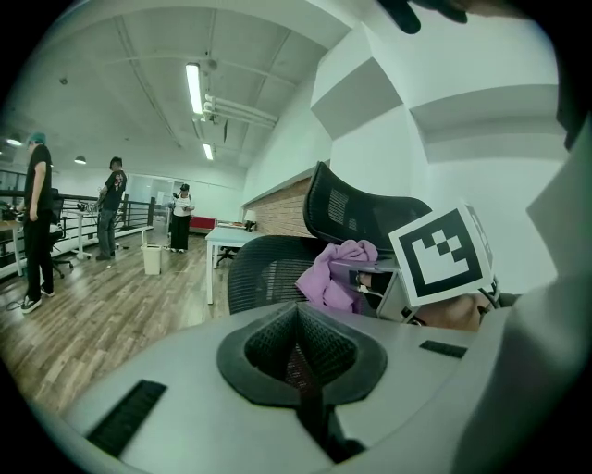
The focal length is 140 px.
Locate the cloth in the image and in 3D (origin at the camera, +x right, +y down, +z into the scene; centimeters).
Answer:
(319, 279), at (3.5, 6.4, 19.5)

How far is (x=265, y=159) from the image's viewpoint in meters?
2.301

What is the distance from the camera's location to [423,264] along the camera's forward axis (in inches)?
3.38

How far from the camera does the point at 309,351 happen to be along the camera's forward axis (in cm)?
8.5

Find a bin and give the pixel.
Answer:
(151, 259)

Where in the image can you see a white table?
(231, 238)

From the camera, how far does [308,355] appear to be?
86 mm

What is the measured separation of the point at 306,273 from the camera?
0.660ft

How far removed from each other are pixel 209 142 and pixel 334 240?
4170mm

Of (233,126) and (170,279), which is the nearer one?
(170,279)

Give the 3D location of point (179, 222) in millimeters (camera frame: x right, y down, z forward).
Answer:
(-2508, -269, 2511)

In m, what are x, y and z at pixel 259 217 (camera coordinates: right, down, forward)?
(-0.716, -0.358, 2.712)

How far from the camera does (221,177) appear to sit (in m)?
4.149

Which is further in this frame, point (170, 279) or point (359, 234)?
point (170, 279)

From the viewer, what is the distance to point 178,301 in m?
1.194

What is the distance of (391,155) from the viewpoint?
0.380 m

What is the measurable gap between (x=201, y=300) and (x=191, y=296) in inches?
5.89

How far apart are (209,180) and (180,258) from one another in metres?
2.923

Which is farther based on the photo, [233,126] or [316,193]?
[233,126]

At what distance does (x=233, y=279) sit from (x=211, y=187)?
5.013 meters
